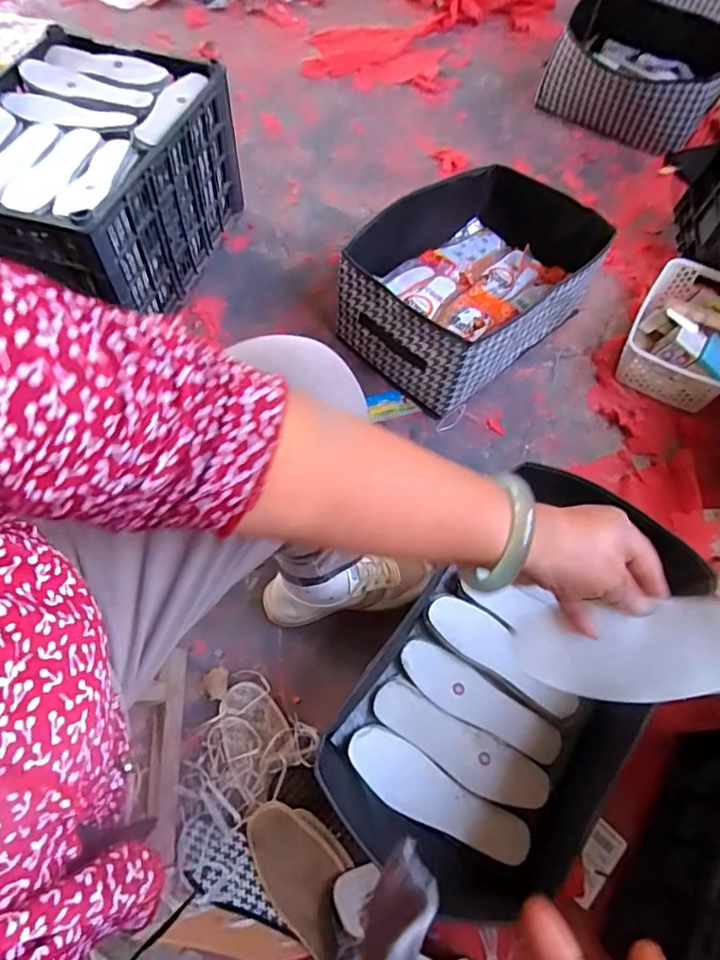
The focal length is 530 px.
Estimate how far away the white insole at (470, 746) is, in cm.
67.9
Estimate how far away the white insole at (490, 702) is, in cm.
71.3
